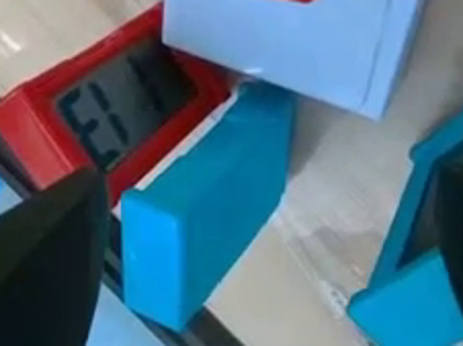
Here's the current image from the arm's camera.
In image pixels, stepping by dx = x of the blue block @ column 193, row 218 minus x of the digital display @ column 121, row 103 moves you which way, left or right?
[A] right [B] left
[A] right
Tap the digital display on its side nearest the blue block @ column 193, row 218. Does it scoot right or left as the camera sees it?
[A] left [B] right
[A] left
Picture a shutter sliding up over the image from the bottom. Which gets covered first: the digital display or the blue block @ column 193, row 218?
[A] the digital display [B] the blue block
[B] the blue block
